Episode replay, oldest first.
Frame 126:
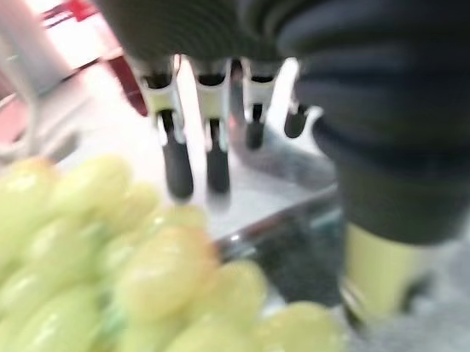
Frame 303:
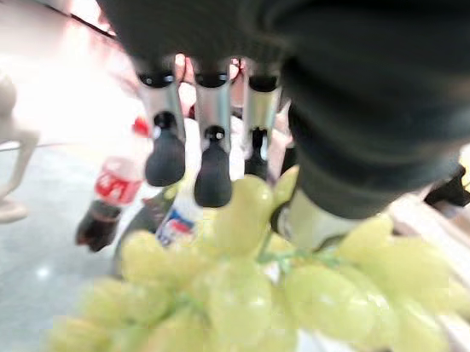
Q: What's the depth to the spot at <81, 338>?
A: about 102 mm
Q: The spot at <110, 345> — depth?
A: about 99 mm
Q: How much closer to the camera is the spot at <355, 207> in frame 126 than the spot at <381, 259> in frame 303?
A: 38 mm
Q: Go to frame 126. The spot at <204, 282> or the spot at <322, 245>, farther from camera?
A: the spot at <322, 245>
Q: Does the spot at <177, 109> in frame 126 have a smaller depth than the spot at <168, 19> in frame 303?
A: no
